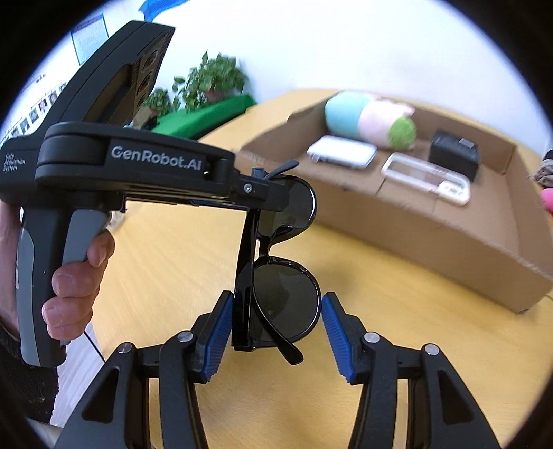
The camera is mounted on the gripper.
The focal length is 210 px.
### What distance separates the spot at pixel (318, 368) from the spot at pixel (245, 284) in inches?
4.1 inches

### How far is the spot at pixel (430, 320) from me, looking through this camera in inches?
5.8 inches

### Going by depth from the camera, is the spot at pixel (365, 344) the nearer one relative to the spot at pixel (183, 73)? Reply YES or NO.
YES

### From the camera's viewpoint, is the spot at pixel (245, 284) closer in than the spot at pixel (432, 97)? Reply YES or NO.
YES

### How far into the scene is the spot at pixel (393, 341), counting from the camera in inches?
5.9 inches

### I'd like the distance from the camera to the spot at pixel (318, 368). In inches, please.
6.0 inches

